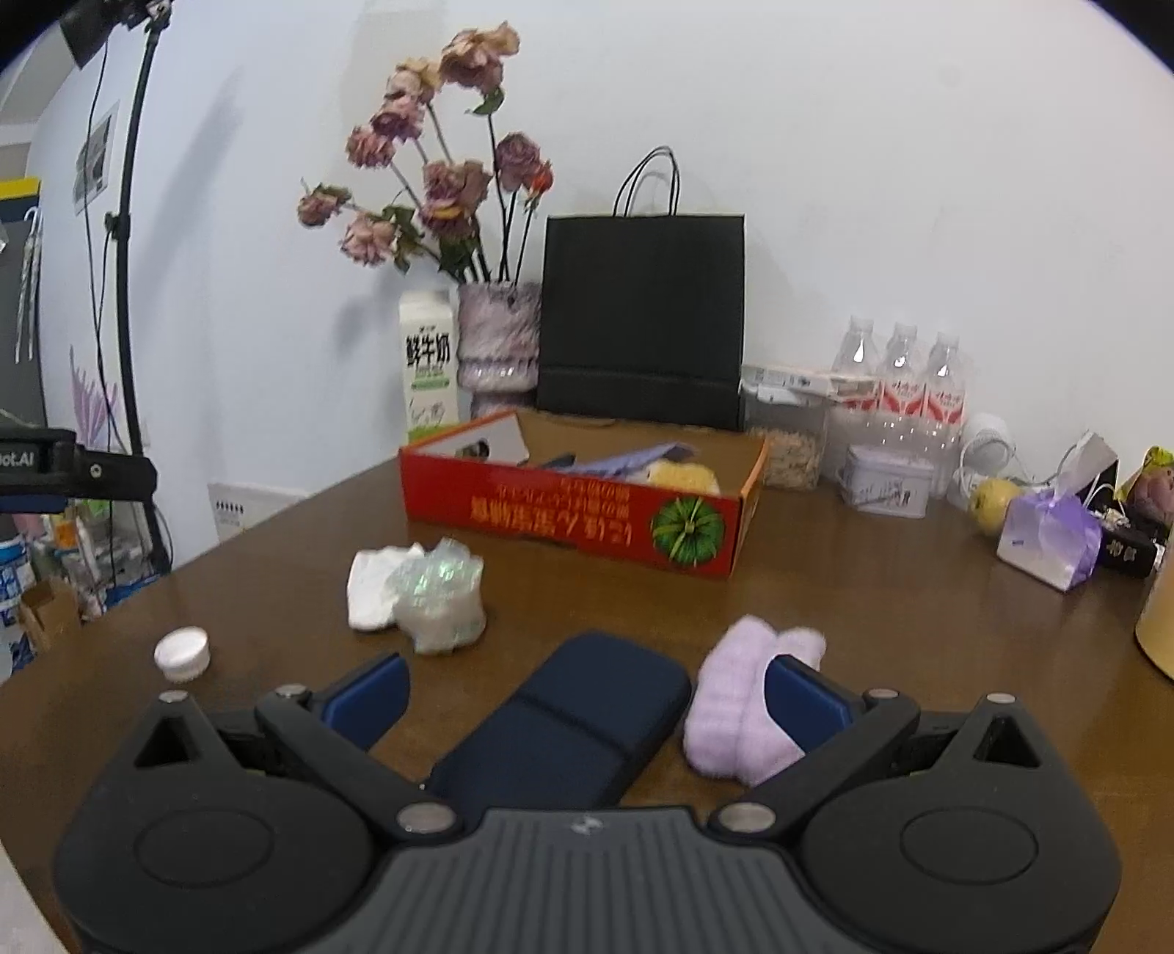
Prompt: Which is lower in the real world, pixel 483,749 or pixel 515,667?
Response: pixel 515,667

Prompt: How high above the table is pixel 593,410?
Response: approximately 77 millimetres

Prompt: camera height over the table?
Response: approximately 202 millimetres

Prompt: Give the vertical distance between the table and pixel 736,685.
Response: approximately 41 millimetres

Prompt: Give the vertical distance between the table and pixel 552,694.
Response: approximately 36 millimetres

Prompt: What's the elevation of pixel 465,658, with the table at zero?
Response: approximately 0 millimetres

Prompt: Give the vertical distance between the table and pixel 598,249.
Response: approximately 280 millimetres

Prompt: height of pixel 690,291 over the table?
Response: approximately 230 millimetres

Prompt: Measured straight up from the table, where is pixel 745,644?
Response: approximately 46 millimetres

